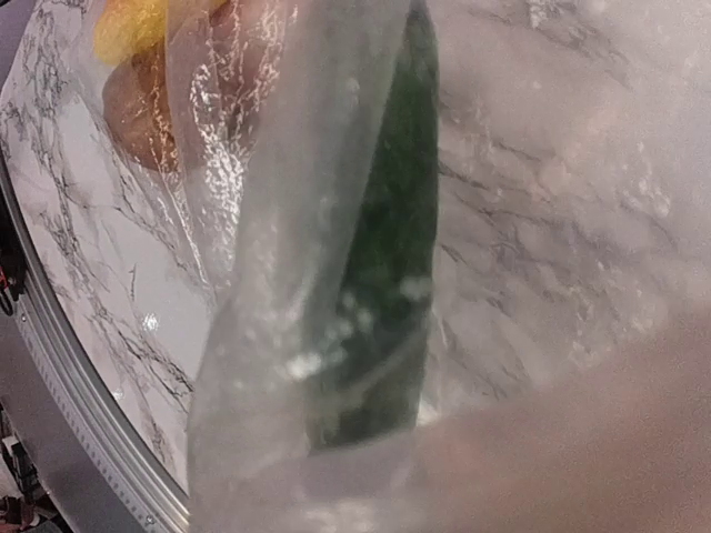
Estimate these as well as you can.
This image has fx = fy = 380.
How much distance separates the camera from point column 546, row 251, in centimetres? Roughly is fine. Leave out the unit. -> 13
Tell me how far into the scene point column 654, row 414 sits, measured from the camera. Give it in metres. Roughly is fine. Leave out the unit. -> 0.12
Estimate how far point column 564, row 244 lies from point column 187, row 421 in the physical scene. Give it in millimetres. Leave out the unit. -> 248
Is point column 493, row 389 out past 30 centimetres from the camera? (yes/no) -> No.
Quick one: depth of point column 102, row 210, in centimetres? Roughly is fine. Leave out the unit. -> 24
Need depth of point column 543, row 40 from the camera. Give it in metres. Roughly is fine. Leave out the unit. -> 0.12
